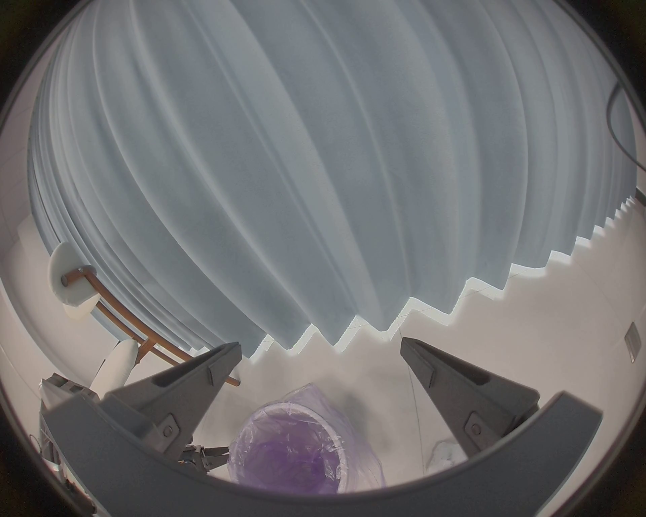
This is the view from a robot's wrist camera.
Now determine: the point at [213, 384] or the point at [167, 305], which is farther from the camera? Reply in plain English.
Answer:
Between the point at [213, 384] and the point at [167, 305], the one lying at greater depth is the point at [167, 305].
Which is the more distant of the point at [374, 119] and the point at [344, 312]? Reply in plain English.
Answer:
Between the point at [374, 119] and the point at [344, 312], the one lying at greater depth is the point at [344, 312].
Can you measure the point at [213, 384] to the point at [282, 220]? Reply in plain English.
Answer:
Going straight from the point at [213, 384] to the point at [282, 220] covers 32.2 centimetres.
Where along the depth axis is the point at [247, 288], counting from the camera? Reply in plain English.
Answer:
The point at [247, 288] lies at roughly 47.4 centimetres from the camera.
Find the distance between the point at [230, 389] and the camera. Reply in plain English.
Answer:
The range from the camera to the point at [230, 389] is 56.6 centimetres.
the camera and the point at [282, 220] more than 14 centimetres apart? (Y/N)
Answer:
Y
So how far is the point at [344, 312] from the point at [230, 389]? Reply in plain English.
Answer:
From the point at [344, 312] to the point at [230, 389] it is 59.4 centimetres.
